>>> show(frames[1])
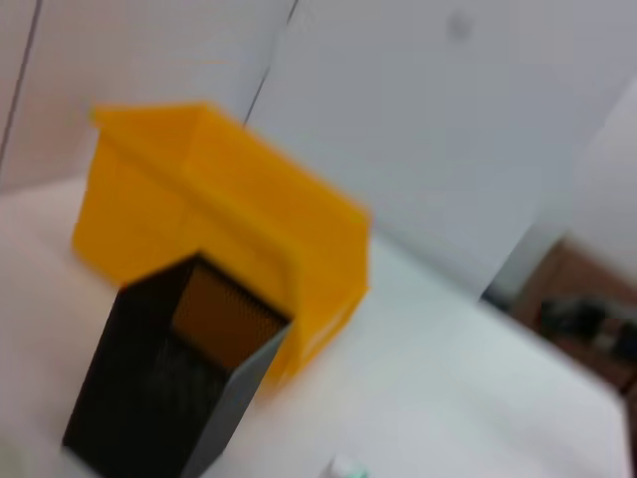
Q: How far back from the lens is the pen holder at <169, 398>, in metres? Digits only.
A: 0.299
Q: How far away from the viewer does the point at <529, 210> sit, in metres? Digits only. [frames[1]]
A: 0.763
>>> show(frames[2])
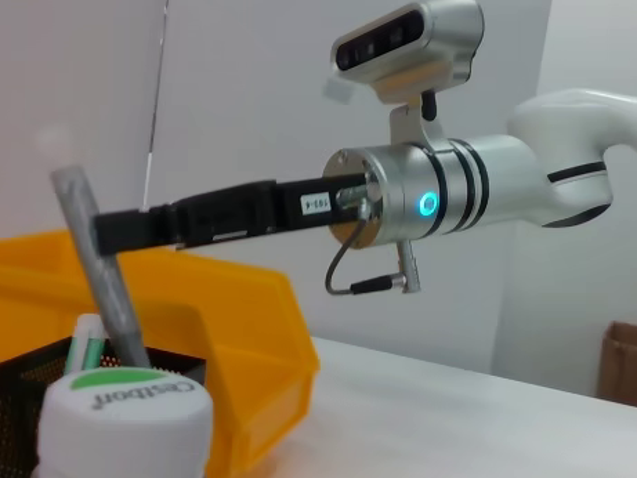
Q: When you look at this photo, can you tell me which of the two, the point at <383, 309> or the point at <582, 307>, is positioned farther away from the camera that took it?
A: point at <582, 307>
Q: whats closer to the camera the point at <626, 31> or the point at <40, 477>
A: point at <40, 477>
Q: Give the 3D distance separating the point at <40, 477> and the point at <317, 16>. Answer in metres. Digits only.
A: 0.766
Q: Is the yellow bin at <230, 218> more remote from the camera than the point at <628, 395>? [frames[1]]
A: no
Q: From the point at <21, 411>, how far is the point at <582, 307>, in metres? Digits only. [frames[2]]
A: 2.582
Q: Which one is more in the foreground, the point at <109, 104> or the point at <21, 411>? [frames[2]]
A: point at <21, 411>
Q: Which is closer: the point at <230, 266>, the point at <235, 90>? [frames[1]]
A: point at <230, 266>
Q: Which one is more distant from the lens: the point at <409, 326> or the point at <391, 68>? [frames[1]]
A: point at <391, 68>
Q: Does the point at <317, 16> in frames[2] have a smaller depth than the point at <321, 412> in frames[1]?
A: no
